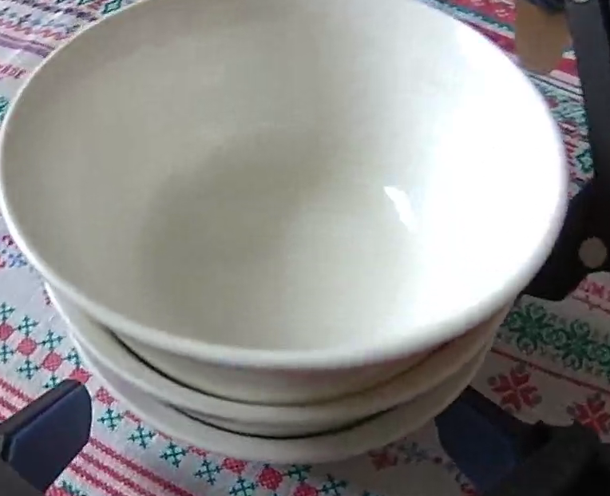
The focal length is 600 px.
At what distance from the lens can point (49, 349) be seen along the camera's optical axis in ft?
0.584

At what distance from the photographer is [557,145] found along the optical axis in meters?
0.105

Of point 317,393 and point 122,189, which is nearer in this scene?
point 317,393

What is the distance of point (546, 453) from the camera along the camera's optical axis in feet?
0.288

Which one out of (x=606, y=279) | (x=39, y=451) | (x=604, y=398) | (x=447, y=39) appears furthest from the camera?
(x=606, y=279)

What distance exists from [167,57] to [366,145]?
0.184 feet

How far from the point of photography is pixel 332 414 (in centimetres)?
9.5

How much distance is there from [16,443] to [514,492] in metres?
0.086

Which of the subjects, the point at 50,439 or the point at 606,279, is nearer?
the point at 50,439

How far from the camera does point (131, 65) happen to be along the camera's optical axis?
0.137m

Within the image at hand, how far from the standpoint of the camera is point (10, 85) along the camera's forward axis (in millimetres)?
250

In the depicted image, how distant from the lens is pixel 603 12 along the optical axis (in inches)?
4.73

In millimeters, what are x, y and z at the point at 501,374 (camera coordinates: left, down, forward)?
(-64, 41, 183)

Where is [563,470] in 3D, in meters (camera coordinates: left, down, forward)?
(-0.041, 0.034, 0.082)

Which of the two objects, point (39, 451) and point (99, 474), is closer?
point (39, 451)

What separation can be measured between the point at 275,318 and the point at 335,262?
0.85 inches

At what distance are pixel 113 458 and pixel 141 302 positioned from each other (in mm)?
61

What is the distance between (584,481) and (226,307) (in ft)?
0.283

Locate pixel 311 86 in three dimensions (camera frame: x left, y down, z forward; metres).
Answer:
(-0.002, -0.042, 0.152)

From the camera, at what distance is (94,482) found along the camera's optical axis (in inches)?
6.11

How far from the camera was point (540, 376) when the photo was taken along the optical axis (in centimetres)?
18.2

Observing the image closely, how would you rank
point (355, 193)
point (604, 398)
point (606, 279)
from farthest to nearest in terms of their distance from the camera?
point (606, 279), point (604, 398), point (355, 193)
